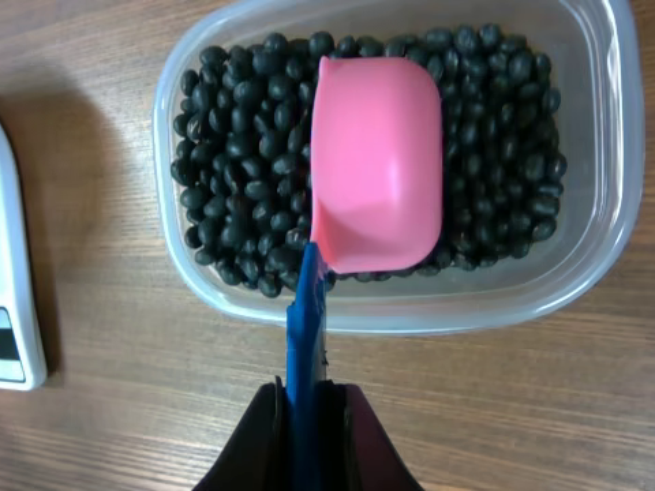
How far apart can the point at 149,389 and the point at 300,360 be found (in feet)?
0.780

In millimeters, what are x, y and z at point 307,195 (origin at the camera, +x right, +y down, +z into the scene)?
(-7, -18, 164)

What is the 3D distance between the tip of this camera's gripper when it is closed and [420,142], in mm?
76

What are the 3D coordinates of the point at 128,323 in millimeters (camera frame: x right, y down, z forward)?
(-128, 51, 279)

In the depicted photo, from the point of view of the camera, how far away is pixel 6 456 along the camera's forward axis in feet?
1.100

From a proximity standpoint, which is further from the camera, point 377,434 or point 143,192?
point 143,192

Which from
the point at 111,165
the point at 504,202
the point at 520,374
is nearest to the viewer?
the point at 504,202

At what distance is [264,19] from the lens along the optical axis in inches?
6.06

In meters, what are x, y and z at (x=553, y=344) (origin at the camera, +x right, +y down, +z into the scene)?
(0.100, 0.044, 0.198)

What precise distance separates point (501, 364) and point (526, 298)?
0.086 m

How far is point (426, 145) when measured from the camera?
0.409ft

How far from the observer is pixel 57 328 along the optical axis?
0.302 meters

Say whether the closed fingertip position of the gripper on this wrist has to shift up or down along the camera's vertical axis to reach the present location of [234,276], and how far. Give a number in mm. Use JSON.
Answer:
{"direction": "up", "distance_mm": 23}

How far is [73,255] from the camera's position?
0.291 meters

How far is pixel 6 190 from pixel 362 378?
0.258 metres

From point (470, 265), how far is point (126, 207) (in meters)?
0.208

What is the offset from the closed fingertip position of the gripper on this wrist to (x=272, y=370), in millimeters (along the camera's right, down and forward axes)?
(-28, 35, 153)

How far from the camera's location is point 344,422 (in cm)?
7.6

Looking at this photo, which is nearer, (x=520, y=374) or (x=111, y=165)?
(x=520, y=374)

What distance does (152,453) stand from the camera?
283mm

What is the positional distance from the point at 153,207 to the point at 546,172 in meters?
0.212

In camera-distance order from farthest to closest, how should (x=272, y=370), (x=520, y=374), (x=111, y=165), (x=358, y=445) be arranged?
1. (x=111, y=165)
2. (x=272, y=370)
3. (x=520, y=374)
4. (x=358, y=445)

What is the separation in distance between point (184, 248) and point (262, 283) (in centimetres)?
3.5

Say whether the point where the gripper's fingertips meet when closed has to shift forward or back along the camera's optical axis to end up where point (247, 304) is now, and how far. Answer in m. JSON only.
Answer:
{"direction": "forward", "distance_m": 0.070}

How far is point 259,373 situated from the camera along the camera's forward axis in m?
0.250

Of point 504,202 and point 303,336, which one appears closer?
point 303,336

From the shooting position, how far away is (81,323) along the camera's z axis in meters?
0.294
